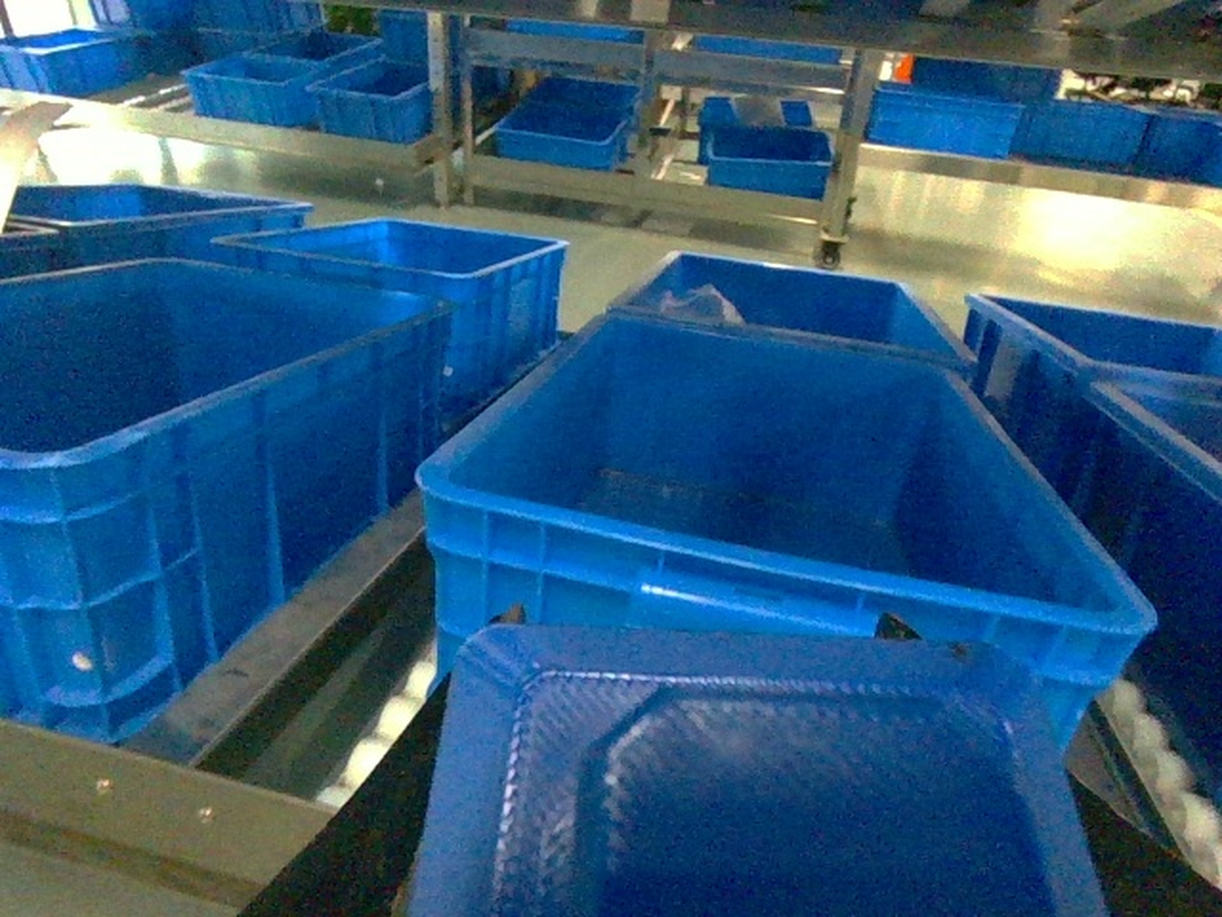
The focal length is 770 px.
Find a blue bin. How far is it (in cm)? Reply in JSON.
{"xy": [680, 476], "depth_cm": 75.2}
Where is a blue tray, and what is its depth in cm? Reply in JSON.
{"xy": [791, 734], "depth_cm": 6.4}
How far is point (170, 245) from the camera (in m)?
0.948
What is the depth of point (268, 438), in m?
0.454
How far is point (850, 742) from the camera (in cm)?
6.3
